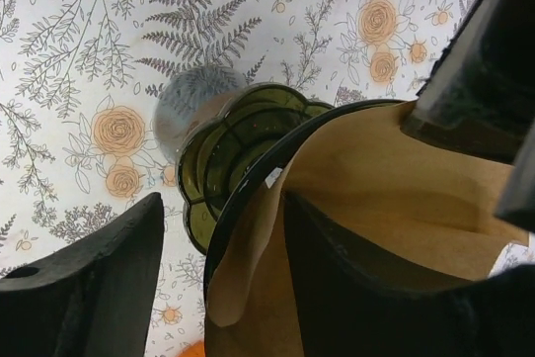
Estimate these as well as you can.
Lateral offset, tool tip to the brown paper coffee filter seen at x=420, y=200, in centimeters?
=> right by 7.4
